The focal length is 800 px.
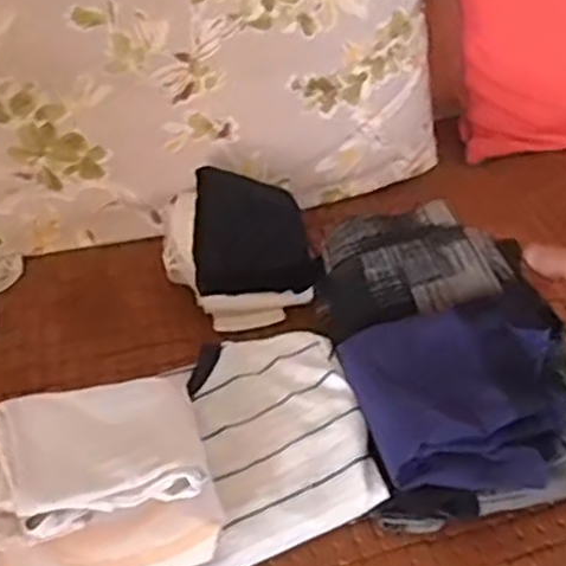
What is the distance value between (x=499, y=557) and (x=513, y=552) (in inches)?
0.46

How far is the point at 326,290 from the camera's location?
75.9 cm

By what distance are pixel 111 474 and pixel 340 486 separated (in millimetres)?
176

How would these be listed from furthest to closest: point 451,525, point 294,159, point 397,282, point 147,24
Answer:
1. point 294,159
2. point 147,24
3. point 397,282
4. point 451,525

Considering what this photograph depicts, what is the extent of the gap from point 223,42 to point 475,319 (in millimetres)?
388

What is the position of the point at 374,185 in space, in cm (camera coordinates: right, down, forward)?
(11.0, -11.8, 96.1)

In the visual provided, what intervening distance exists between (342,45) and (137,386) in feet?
1.50

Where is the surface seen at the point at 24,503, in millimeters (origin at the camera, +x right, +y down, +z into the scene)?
(-181, 155, 558)

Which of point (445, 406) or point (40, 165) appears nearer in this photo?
point (445, 406)

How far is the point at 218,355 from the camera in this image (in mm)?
714

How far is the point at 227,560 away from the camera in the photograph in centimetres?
58.7

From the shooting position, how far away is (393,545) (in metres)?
0.62

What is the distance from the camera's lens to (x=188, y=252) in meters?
0.80

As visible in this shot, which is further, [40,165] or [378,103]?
[378,103]

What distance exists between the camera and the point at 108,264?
2.817 ft

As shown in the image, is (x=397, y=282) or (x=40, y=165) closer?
(x=397, y=282)

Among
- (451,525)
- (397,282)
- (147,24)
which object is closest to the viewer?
(451,525)

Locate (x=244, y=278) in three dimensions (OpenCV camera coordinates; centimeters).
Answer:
(-3.9, -0.4, 80.9)

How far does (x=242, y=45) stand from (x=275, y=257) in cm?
22.4

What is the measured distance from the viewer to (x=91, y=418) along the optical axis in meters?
0.61

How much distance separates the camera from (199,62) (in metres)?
0.83

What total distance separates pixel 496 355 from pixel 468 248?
0.12m

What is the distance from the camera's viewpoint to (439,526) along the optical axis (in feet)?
2.06
